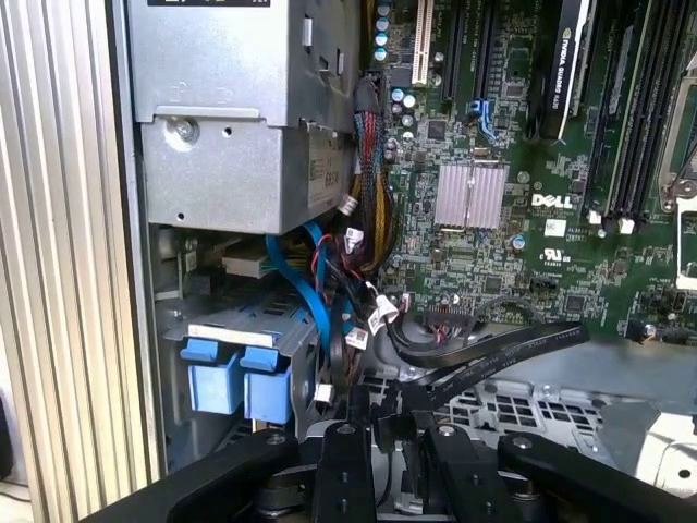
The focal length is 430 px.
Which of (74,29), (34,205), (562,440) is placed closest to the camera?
(562,440)

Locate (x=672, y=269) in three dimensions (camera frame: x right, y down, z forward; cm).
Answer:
(21.8, 0.2, 28.7)

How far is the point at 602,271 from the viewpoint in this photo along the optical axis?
295 mm

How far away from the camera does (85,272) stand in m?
0.400

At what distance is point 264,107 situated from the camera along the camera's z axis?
0.166 m

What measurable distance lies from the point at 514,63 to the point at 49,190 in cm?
40.1

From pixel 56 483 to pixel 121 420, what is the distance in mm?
142

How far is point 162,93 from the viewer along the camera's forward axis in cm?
17.1

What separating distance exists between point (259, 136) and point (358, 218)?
0.146 m

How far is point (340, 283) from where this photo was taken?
25.0cm

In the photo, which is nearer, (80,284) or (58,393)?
(80,284)

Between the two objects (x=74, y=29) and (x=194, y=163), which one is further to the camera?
(x=74, y=29)

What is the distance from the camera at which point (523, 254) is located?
0.302 metres

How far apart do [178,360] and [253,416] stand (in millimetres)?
54

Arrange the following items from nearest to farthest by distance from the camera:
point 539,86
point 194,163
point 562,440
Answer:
point 194,163, point 539,86, point 562,440

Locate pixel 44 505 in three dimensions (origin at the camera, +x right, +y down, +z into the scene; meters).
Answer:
(-0.356, 0.278, 0.497)

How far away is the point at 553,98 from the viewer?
21.0cm

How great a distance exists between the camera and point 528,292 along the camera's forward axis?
308 millimetres

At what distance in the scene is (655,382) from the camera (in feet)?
1.050

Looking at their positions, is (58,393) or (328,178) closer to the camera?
(328,178)

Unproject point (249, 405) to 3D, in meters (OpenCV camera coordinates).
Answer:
(-0.049, 0.070, 0.214)

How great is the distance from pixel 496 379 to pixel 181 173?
283 mm

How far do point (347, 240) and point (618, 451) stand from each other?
0.213 meters
